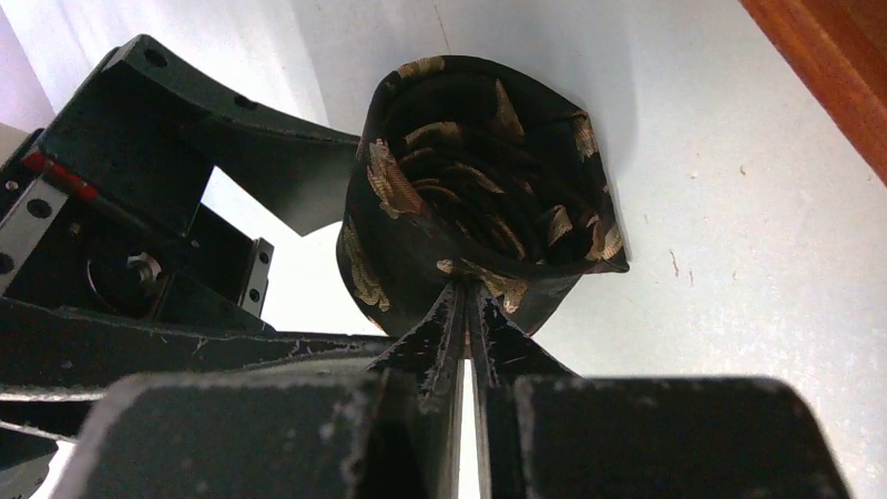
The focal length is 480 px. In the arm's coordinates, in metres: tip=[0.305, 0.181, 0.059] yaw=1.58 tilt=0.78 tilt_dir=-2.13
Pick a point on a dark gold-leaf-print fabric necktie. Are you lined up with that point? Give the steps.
Dark gold-leaf-print fabric necktie: pixel (481, 204)
Spot straight below the gripper: (513, 256)
Error right in the image ≈ -0.016 m
Error up in the image ≈ 0.015 m
Image right, in the arm's axes = (cos(yaw), sin(yaw)) = (cos(1.58), sin(1.58)) = (-0.009, 1.000)
Image up, in the arm's axes = (-sin(yaw), cos(yaw)) = (-1.000, -0.009)
Move = error right * image right + error up * image up = -0.016 * (-0.009, 1.000) + 0.015 * (-1.000, -0.009) = (-0.015, -0.016) m
Goal = tip + move = (0.305, 0.181) + (-0.015, -0.016) = (0.290, 0.165) m
Length of the move = sqrt((-0.015)^2 + (-0.016)^2) = 0.022 m
Lined up (within 0.02 m)? 0.022 >= 0.02, so no
